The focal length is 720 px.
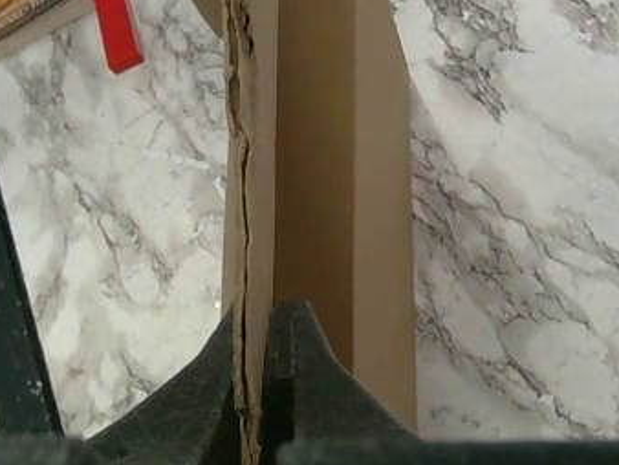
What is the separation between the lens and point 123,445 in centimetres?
7.6

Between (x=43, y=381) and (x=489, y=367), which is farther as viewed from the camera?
(x=43, y=381)

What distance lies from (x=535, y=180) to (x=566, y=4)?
13.6 cm

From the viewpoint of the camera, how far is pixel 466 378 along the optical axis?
0.451 meters

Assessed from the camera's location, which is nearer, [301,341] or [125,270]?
[301,341]

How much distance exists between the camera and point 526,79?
0.502 m

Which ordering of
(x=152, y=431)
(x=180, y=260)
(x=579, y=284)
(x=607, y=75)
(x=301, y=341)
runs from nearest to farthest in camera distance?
(x=152, y=431) < (x=301, y=341) < (x=579, y=284) < (x=607, y=75) < (x=180, y=260)

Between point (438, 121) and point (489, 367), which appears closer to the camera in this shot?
point (489, 367)

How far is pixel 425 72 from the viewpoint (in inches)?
20.69

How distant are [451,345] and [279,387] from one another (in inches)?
14.91

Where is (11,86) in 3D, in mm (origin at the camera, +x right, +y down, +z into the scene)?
(-267, -130, 640)

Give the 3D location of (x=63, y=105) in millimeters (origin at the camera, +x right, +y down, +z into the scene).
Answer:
(-212, -109, 616)

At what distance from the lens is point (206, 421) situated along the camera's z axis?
0.276 feet

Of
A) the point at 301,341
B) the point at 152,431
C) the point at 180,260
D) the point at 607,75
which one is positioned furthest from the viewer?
the point at 180,260

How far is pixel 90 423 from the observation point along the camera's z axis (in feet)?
1.687

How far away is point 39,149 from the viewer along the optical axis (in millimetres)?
607

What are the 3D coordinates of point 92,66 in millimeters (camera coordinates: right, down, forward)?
(-188, -143, 619)

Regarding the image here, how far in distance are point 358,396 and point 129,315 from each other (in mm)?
464

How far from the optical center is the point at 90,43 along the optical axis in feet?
2.063

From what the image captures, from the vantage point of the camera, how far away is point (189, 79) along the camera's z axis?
58.5 centimetres

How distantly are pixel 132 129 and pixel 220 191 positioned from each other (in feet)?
0.337

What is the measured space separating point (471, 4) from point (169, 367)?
1.129ft

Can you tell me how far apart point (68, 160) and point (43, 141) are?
35 millimetres
